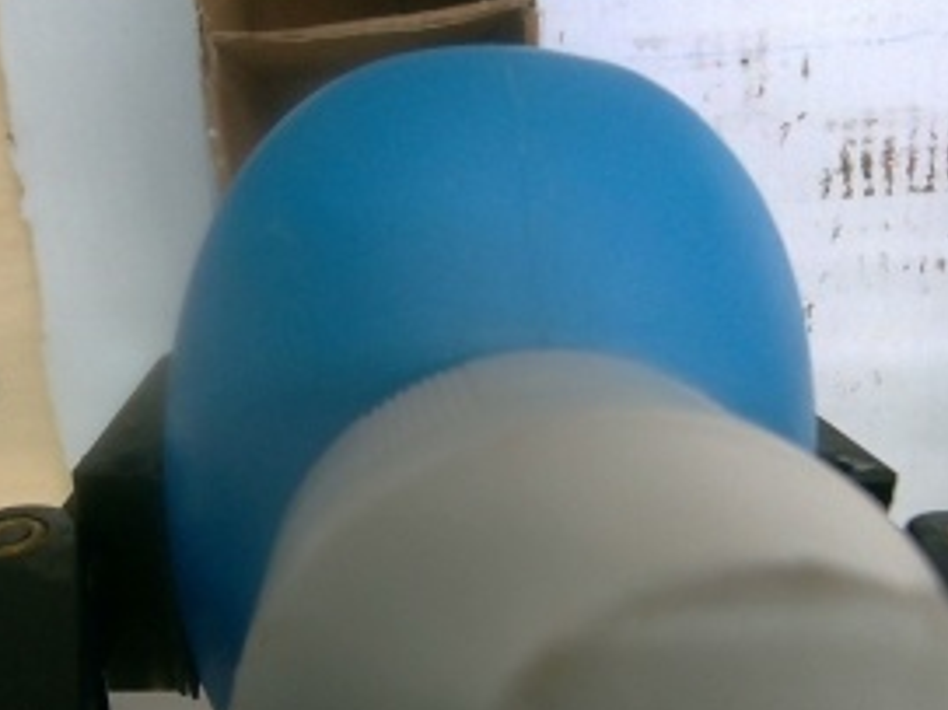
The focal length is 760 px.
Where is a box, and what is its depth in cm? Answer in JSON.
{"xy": [309, 8], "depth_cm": 36.8}
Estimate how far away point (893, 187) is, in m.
0.396
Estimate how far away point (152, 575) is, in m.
0.094
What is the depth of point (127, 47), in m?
0.382
